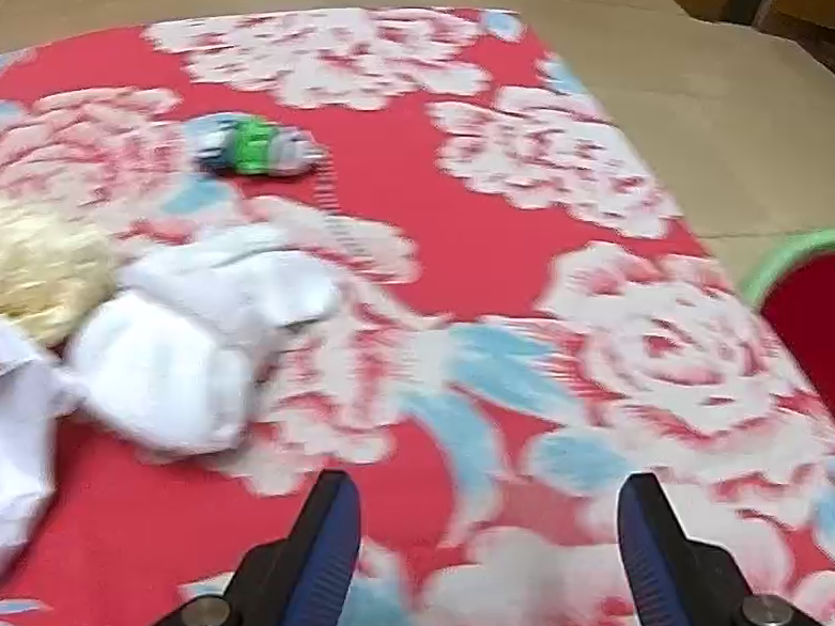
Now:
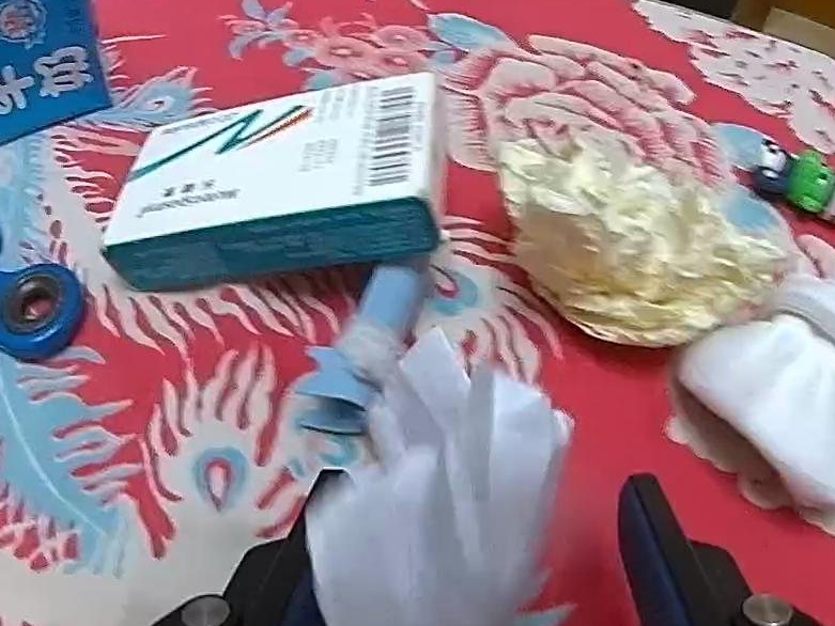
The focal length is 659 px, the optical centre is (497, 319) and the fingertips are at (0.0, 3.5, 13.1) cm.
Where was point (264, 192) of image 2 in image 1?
out of view
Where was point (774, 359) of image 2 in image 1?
[106, 334]
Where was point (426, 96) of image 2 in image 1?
out of view
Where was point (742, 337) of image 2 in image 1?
[91, 321]
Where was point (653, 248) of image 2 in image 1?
[8, 272]
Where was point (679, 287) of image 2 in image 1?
[41, 296]
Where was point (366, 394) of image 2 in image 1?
out of view
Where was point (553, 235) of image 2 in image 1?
out of view
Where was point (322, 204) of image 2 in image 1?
out of view
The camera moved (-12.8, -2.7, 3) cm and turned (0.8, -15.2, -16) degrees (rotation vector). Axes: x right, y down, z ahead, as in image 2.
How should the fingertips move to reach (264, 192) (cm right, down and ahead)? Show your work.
In image 1: out of view, so can't triangulate
Depth ≈ 14.8 cm
Right of the camera ≈ -5.5 cm
Down from the camera ≈ -3.0 cm
From the fingertips = (right, down, depth) − fingertips = (-5.5, -3.0, 14.8) − (0.0, 3.5, 13.1) = (-5.5, -6.5, 1.7) cm
Would the fingertips close on that exact spot? no
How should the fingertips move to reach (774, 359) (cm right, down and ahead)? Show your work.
In image 1: (106, 334)
Lens distortion: too large to triangulate
Depth ≈ 15.0 cm
Right of the camera ≈ 6.7 cm
Down from the camera ≈ 1.0 cm
From the fingertips = (right, down, depth) − fingertips = (6.7, 1.0, 15.0) − (0.0, 3.5, 13.1) = (6.7, -2.5, 1.9) cm
Would the fingertips close on that exact spot? no
